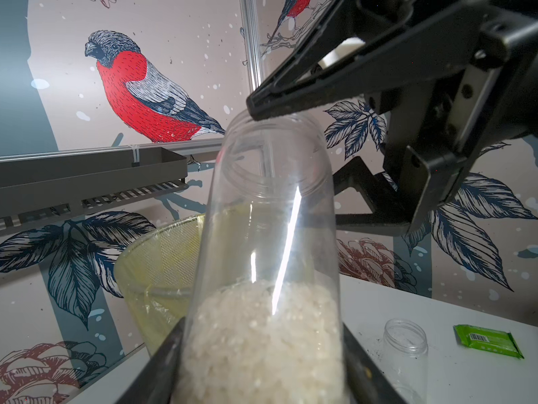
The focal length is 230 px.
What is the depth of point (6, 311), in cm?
39.9
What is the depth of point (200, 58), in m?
0.662
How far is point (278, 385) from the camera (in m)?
0.060
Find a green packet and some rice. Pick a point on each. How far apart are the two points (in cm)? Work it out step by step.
Green packet: pixel (496, 341), depth ≈ 41.1 cm
Rice: pixel (254, 357), depth ≈ 6.3 cm
Gap in the image plane ≈ 47.9 cm
Depth gap = 41.1 - 6.3 = 34.8 cm
Total distance = sqrt(gap in the image plane^2 + depth gap^2) = sqrt(47.9^2 + 34.8^2) = 59.2 cm
